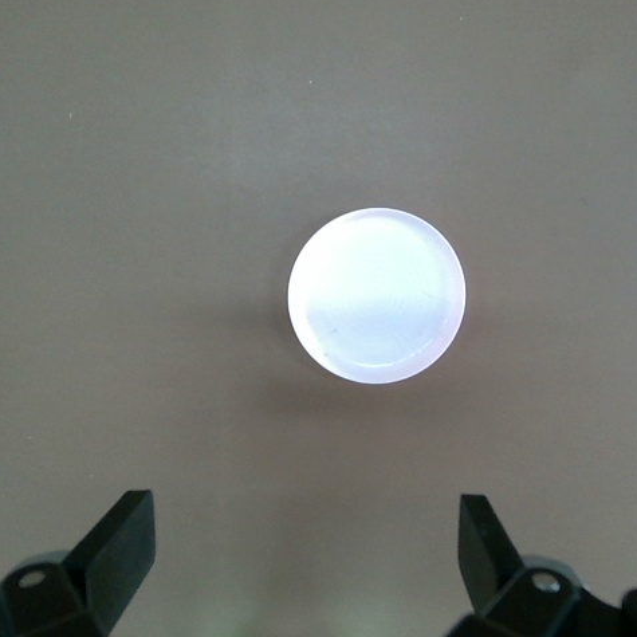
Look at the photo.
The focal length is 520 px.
Where's the pale pink plate at (374,295) relative to the claw, left or right?
=> right
How much reach is still needed along the approach axis to get level with the pale pink plate at (374,295)? I need it in mm.
=> 398 mm
For the gripper to line up with the pale pink plate at (374,295), what vertical move in the tool frame is needed? I need it in mm.
=> 37 mm up
